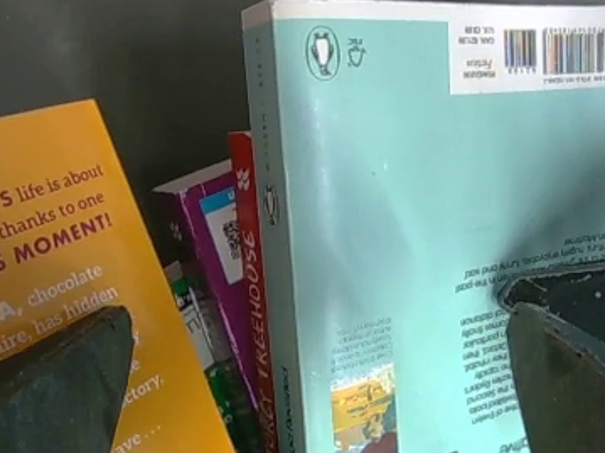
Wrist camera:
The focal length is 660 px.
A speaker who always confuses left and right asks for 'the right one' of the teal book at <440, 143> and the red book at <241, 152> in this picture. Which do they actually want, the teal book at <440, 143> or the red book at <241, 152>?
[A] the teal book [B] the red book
[B] the red book
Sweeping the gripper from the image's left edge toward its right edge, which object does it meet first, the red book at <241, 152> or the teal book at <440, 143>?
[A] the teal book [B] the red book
[B] the red book
